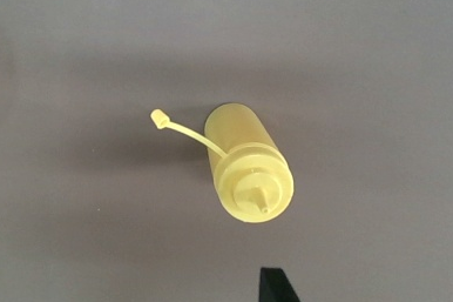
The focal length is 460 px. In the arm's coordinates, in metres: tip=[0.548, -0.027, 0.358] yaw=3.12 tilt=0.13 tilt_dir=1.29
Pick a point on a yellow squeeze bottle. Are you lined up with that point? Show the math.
Yellow squeeze bottle: pixel (251, 173)
Spot straight below the gripper: (157, 88)
Offset right in the image ~ 0.079 m
Offset up in the image ~ -0.036 m
Image right, in the arm's axes = (cos(yaw), sin(yaw)) = (cos(3.12), sin(3.12)) = (-1.000, 0.022)
Image up, in the arm's axes = (-sin(yaw), cos(yaw)) = (-0.022, -1.000)
Move = offset right * image right + offset up * image up = 0.079 * (-1.000, 0.022) + (-0.036) * (-0.022, -1.000) = (-0.078, 0.038) m
New position = tip + move = (0.548, -0.027) + (-0.078, 0.038) = (0.470, 0.011) m
Distance to move = sqrt((-0.078)**2 + 0.038**2) = 0.087 m
Lined up (within 0.02 m)? 0.087 >= 0.02, so no
